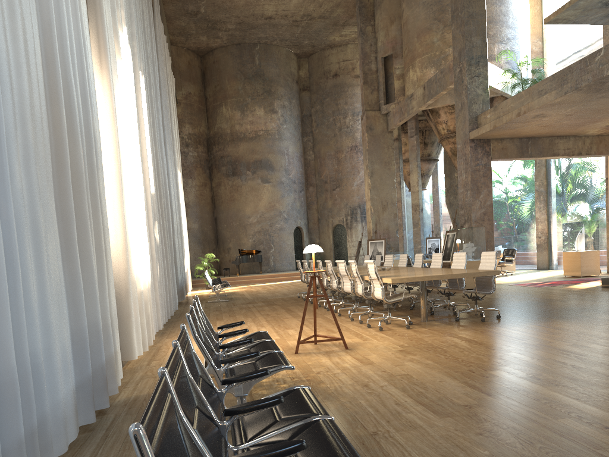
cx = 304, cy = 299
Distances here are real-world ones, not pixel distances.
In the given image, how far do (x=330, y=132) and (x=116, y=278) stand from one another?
23127 millimetres

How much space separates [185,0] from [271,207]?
378 inches

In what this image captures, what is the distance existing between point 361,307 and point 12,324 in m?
7.29

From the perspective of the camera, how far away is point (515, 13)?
16662mm

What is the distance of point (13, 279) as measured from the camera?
8.15 feet

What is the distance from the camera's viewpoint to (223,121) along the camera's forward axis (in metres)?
26.1

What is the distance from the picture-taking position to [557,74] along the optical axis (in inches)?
412

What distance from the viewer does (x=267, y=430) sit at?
2.46 meters

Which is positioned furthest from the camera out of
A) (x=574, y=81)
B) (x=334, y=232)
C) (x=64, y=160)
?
(x=334, y=232)

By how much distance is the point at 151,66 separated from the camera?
1132 centimetres

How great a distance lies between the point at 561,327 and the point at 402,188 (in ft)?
51.8

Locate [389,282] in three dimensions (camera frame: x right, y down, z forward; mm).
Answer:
(1167, -232, 7199)

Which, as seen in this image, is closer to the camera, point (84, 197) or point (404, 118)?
point (84, 197)

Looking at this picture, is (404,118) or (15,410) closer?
(15,410)

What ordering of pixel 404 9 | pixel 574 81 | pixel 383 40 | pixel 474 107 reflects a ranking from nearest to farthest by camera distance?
pixel 574 81
pixel 474 107
pixel 404 9
pixel 383 40

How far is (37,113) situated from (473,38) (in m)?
13.2

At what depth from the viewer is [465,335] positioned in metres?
6.66

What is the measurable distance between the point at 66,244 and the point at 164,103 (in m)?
12.2

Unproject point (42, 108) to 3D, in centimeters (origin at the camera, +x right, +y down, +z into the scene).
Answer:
(-166, -121, 331)

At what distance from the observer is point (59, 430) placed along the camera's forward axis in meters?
3.08

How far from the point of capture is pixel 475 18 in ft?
44.1

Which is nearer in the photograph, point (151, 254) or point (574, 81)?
point (151, 254)

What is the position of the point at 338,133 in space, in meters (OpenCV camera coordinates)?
(1.74, -8.56, 27.02)
